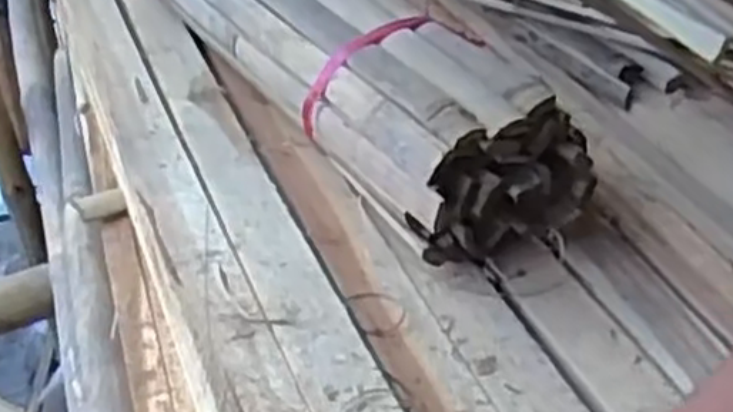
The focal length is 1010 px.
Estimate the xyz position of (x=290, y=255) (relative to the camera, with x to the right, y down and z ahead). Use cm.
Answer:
(-5.3, 3.4, 69.3)

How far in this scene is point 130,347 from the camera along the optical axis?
2.491 feet

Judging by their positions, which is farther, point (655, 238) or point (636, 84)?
point (636, 84)

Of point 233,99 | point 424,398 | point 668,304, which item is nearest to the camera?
point 424,398

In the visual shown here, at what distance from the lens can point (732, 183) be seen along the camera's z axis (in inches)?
32.58

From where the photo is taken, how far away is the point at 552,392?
2.063 feet

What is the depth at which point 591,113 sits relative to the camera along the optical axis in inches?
35.33

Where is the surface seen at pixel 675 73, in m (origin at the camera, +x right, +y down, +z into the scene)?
(0.274, -0.119, 0.913)

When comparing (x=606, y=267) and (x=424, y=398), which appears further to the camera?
(x=606, y=267)

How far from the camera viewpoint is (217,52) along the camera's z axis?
88.3 cm

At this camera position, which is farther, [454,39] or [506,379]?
[454,39]

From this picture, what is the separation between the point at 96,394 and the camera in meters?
0.818

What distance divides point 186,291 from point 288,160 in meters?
0.192

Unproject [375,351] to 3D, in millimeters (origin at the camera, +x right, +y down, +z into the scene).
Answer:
(5, 91, 646)

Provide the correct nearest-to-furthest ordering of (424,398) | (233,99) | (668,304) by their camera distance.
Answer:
(424,398), (668,304), (233,99)

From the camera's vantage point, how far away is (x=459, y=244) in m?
0.714

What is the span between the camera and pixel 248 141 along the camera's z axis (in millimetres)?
795

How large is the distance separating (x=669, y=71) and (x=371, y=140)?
35.5cm

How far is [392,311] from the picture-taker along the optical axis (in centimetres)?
68.1

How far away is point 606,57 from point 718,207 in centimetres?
19.5

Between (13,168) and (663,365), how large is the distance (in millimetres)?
964

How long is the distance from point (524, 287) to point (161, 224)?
0.256 metres

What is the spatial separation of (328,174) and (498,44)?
28.3cm
